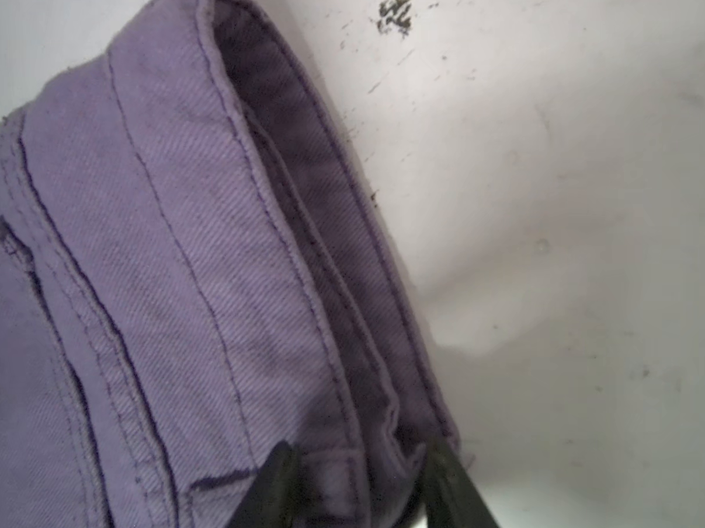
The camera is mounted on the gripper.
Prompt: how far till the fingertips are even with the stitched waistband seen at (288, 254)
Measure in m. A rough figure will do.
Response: About 0.02 metres.

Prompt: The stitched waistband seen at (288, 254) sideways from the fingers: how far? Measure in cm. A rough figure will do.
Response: It comes to 2 centimetres left.

